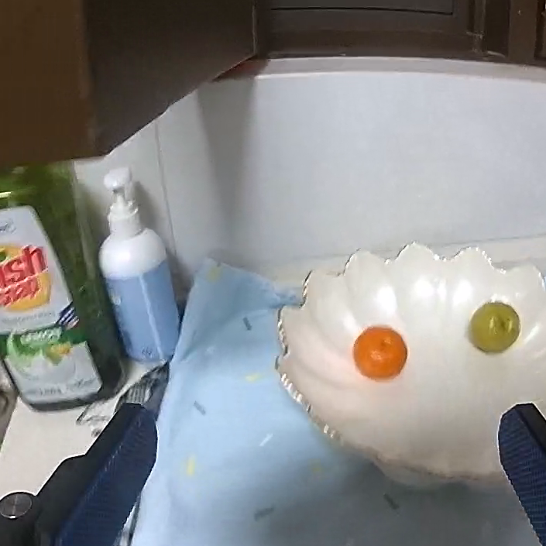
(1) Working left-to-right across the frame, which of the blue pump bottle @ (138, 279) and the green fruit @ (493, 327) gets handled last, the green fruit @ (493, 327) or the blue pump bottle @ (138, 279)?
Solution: The green fruit.
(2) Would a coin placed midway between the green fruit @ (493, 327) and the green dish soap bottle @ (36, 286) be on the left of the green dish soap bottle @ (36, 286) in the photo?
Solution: No.
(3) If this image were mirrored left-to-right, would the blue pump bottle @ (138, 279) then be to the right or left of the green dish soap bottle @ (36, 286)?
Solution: Left.
